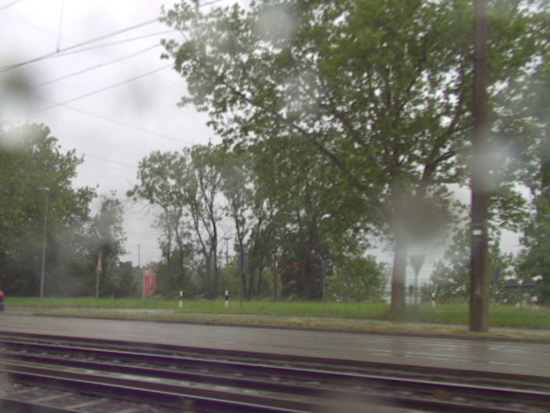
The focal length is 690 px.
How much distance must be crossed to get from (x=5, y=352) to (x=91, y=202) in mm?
53642

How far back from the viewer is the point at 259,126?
2529cm

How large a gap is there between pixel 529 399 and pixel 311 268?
56.0 meters

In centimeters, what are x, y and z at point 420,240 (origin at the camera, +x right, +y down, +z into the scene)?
(599, 145, 3078)

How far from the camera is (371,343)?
713 inches

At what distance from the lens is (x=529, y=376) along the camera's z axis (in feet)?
37.0

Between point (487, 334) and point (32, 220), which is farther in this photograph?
point (32, 220)

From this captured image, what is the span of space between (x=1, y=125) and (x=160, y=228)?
19.8 metres

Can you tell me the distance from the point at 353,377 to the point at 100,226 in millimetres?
54526

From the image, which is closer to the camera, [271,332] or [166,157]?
[271,332]

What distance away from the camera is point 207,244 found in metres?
66.0

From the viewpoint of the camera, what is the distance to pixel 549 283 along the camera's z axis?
61.6 meters

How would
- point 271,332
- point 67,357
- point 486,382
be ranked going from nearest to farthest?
point 486,382 < point 67,357 < point 271,332

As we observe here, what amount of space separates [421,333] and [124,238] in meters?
46.5

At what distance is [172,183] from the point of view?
57.4 meters

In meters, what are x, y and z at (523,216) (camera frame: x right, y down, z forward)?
(9.46, 0.47, 29.18)

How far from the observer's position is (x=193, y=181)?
58721 mm

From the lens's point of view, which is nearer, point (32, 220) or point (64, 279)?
point (32, 220)

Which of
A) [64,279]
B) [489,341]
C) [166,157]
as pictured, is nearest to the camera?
[489,341]

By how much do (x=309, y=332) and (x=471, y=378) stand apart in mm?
11947

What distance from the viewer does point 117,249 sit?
216ft

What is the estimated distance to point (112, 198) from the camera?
63.6m

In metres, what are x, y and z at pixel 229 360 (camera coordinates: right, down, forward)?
(-0.81, 2.66, 12.18)
